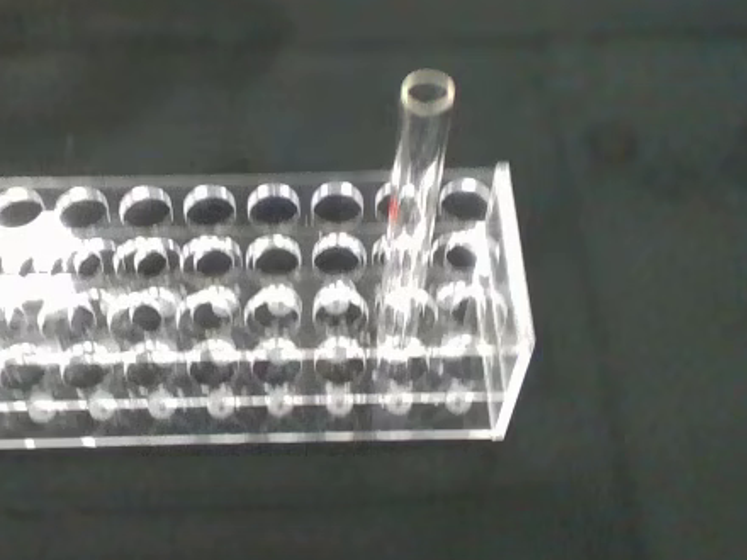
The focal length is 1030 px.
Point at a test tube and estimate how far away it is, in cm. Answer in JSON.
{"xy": [425, 90], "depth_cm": 31.6}
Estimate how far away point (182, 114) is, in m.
0.505
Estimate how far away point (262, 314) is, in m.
0.381
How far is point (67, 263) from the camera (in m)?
0.393
